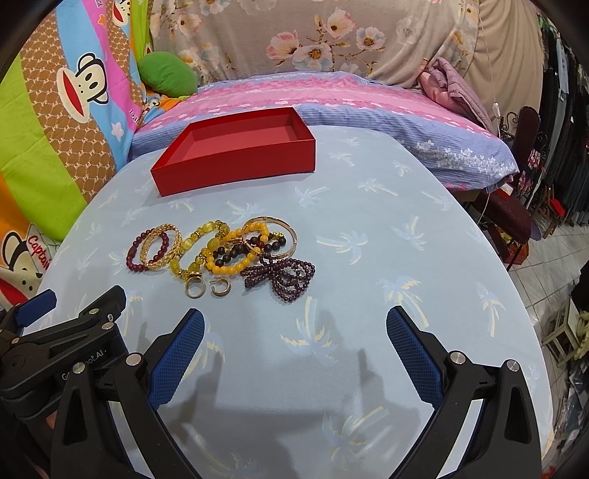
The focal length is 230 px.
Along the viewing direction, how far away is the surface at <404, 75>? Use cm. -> 88.3cm
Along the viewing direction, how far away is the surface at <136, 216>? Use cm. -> 27.5cm
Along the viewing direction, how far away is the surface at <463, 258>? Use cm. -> 20.1cm
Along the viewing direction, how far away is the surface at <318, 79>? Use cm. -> 90.5cm
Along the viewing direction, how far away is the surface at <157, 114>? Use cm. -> 61.1cm
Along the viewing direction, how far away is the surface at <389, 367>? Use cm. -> 13.9cm
